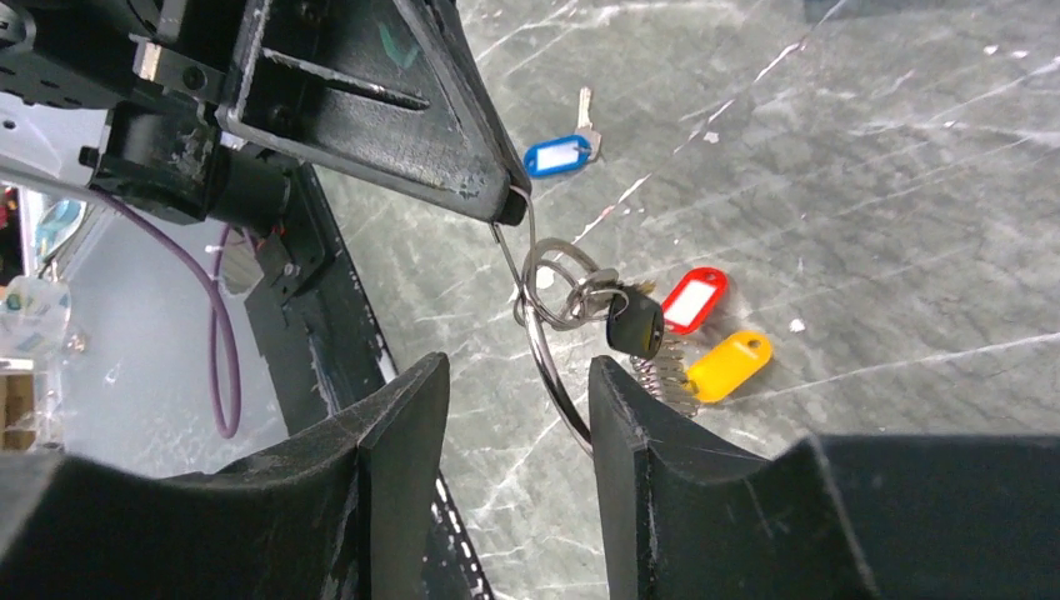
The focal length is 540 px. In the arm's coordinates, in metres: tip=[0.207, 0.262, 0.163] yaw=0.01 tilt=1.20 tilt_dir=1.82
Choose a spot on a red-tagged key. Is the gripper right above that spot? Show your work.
Red-tagged key: at (694, 299)
Where the gripper would land: (689, 399)
Offset right in the image ≈ 0.011 m
Offset up in the image ≈ 0.047 m
Image right, in the arm's axes = (cos(yaw), sin(yaw)) = (cos(0.01), sin(0.01)) = (1.000, 0.010)
Image up, in the arm's axes = (-sin(yaw), cos(yaw)) = (-0.010, 1.000)
Move = offset right × image right + offset up × image up = 0.011 × (1.000, 0.010) + 0.047 × (-0.010, 1.000) = (0.011, 0.047) m
New position = tip + move = (0.207, 0.262) + (0.011, 0.047) = (0.218, 0.309) m
Distance to move = √(0.011² + 0.047²) = 0.048 m
Lined up (within 0.02 m)? 0.048 ≥ 0.02, so no
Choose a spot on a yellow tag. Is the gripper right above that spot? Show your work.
Yellow tag: at (734, 361)
Where the gripper would land: (689, 399)
Offset right in the image ≈ 0.027 m
Offset up in the image ≈ 0.016 m
Image right, in the arm's axes = (cos(yaw), sin(yaw)) = (cos(0.01), sin(0.01)) = (1.000, 0.010)
Image up, in the arm's axes = (-sin(yaw), cos(yaw)) = (-0.010, 1.000)
Move = offset right × image right + offset up × image up = 0.027 × (1.000, 0.010) + 0.016 × (-0.010, 1.000) = (0.027, 0.016) m
New position = tip + move = (0.207, 0.262) + (0.027, 0.016) = (0.234, 0.278) m
Distance to move = √(0.027² + 0.016²) = 0.031 m
Lined up (within 0.02 m)? 0.031 ≥ 0.02, so no
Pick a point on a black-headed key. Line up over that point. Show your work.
Black-headed key: at (634, 313)
Where the gripper would land: (689, 399)
Offset right in the image ≈ 0.018 m (as if seen from straight overhead; perspective puts the point's pixel left of the landing spot)
Offset up in the image ≈ 0.021 m
Image right, in the arm's axes = (cos(yaw), sin(yaw)) = (cos(0.01), sin(0.01)) = (1.000, 0.010)
Image up, in the arm's axes = (-sin(yaw), cos(yaw)) = (-0.010, 1.000)
Move = offset right × image right + offset up × image up = 0.018 × (1.000, 0.010) + 0.021 × (-0.010, 1.000) = (0.018, 0.021) m
New position = tip + move = (0.207, 0.262) + (0.018, 0.021) = (0.225, 0.283) m
Distance to move = √(0.018² + 0.021²) = 0.028 m
Lined up before the move (within 0.02 m)? 0.028 ≥ 0.02, so no
